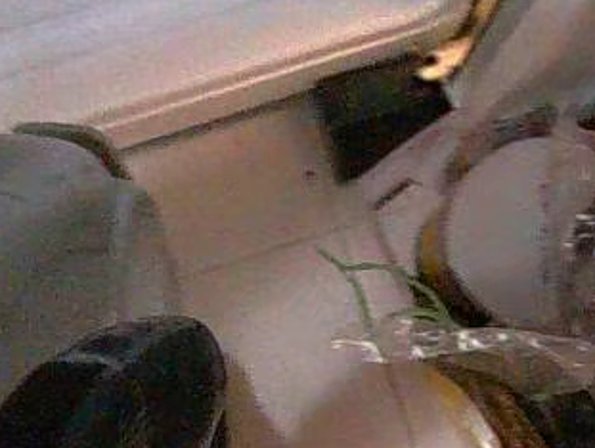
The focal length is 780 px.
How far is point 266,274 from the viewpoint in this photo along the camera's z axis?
0.572 meters

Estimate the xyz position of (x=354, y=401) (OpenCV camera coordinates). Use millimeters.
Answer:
(41, 127, 548)

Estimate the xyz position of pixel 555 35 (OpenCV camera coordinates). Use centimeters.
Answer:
(10.3, -7.5, 30.8)

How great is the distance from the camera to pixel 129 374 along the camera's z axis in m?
0.077

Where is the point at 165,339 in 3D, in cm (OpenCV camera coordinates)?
(-1.4, 1.3, 8.7)

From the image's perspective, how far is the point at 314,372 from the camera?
557 mm

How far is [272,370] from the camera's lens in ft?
1.836

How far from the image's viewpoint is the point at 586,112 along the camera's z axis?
0.440 meters

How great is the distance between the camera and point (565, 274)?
0.366m

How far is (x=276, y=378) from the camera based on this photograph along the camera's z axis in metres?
0.558

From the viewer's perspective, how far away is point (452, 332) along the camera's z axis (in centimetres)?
39.7

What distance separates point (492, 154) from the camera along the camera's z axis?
42.1 centimetres
